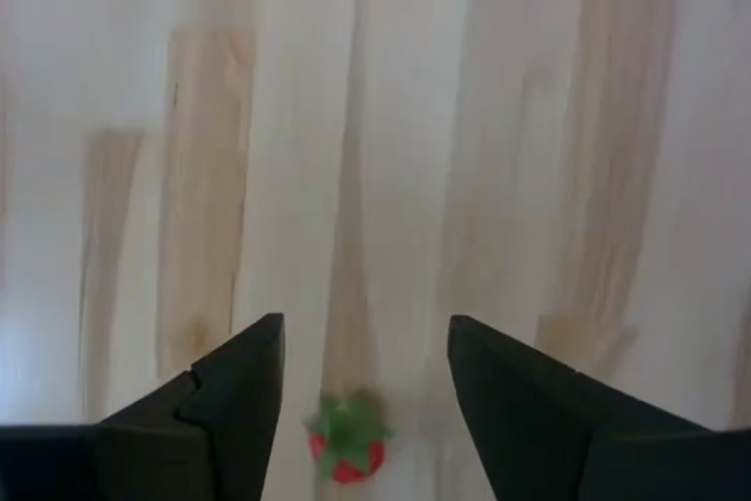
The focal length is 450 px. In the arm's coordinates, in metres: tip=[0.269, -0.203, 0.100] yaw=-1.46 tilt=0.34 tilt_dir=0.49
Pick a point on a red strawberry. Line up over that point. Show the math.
Red strawberry: pixel (349, 441)
Where the gripper would land: (376, 289)
Gap right in the picture ≈ -0.013 m
Gap up in the picture ≈ -0.074 m
Picture right, in the arm's axes = (cos(yaw), sin(yaw)) = (cos(-1.46), sin(-1.46)) = (0.111, -0.994)
Picture up, in the arm's axes = (-sin(yaw), cos(yaw)) = (0.994, 0.111)
Move = gap right × picture right + gap up × picture up = -0.013 × (0.111, -0.994) + (-0.074) × (0.994, 0.111) = (-0.075, 0.005) m
New position = tip + move = (0.269, -0.203) + (-0.075, 0.005) = (0.194, -0.198) m
Length of the move = √((-0.075)² + 0.005²) = 0.075 m
Lined up to begin with (within 0.02 m)? 0.075 ≥ 0.02, so no
